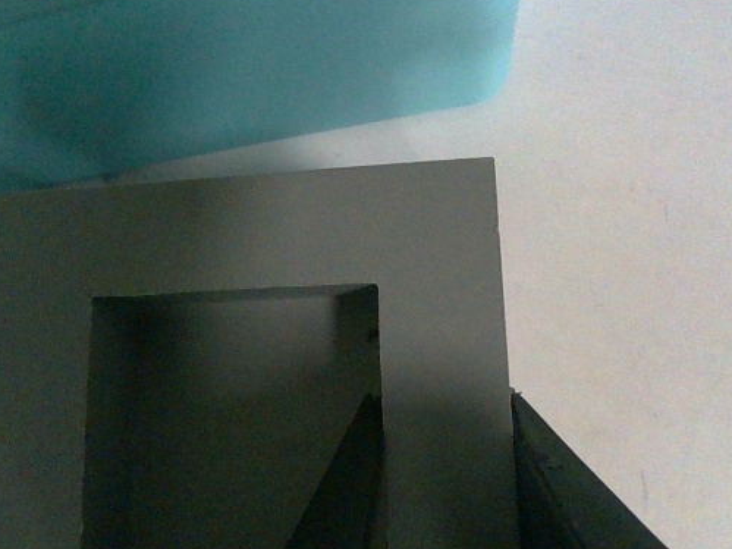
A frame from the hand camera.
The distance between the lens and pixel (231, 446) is 11cm.
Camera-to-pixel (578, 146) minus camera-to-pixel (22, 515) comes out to 8cm.
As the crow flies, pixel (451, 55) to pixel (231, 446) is 11cm.
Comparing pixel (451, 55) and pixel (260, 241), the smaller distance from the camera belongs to pixel (260, 241).
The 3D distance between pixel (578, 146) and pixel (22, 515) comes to 17cm.
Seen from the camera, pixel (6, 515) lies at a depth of 9cm.
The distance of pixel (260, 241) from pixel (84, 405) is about 4cm.
